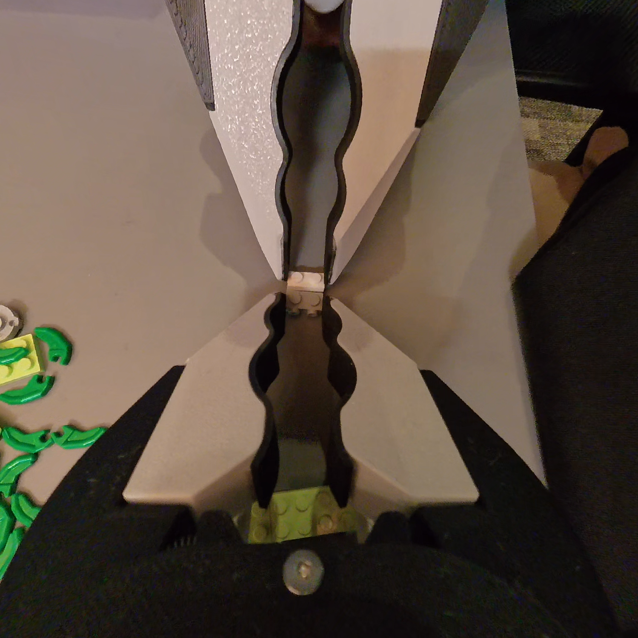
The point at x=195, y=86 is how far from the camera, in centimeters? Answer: 17.8 centimeters
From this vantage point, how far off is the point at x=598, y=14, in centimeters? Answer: 25.0 centimeters
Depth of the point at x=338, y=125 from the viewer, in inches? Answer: 7.2 inches
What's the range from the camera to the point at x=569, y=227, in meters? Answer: 0.152 meters
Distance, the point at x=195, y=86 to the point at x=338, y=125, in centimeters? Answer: 7.4 centimeters
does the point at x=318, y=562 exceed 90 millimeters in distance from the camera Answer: no
